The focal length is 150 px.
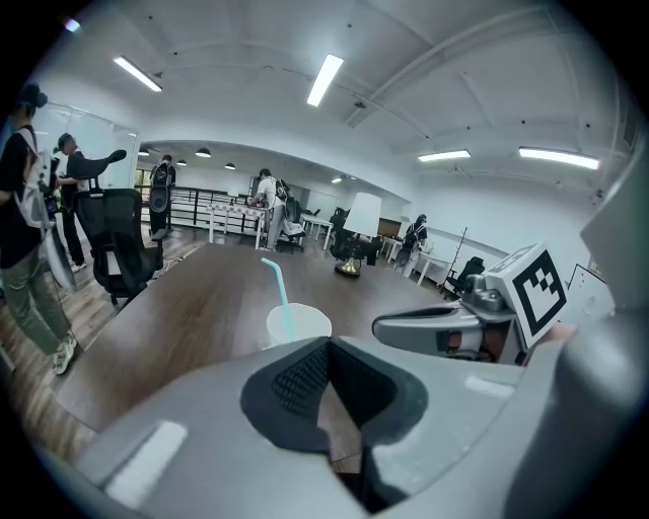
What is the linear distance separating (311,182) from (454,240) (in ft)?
14.491

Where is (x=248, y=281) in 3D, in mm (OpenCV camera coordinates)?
(-243, 64, 456)

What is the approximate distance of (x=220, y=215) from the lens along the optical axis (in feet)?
11.108

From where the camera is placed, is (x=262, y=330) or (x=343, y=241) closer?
(x=262, y=330)

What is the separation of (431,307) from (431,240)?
4.720 meters

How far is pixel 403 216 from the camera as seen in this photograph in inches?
188.07

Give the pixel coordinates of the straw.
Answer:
(283, 291)

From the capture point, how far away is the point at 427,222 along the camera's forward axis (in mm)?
3927

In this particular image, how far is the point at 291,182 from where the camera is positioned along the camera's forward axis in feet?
14.407

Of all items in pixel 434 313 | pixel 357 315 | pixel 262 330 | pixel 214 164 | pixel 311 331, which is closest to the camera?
pixel 434 313

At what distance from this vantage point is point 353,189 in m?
4.825

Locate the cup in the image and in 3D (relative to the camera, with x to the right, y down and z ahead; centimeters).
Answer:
[312, 329], at (-2.0, 11.3, 23.8)

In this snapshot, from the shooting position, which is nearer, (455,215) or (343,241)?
(343,241)

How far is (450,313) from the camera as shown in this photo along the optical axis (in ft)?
0.411

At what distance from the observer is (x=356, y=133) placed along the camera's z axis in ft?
10.292

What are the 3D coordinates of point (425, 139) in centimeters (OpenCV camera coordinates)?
(221.4, -270.8, 249.1)

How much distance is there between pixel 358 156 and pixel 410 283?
12.425 feet

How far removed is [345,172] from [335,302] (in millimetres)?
3803

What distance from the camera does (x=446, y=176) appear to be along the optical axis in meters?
3.318
